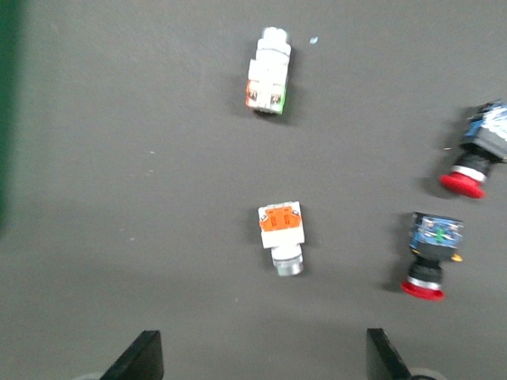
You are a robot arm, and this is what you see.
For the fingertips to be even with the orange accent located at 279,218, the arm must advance 0.146 m.
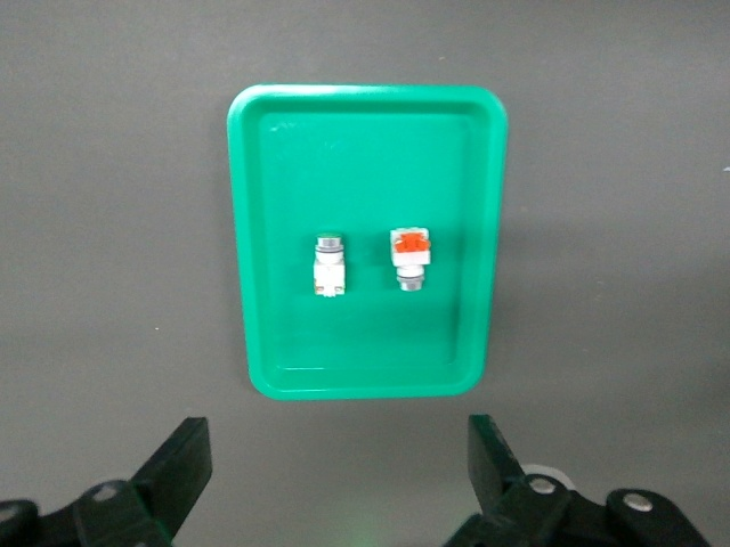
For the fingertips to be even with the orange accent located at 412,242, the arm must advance 0.295 m.
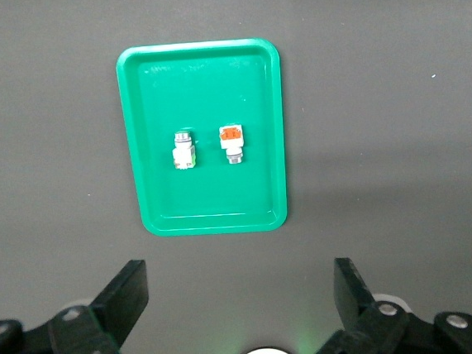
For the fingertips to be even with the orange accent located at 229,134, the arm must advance 0.382 m.
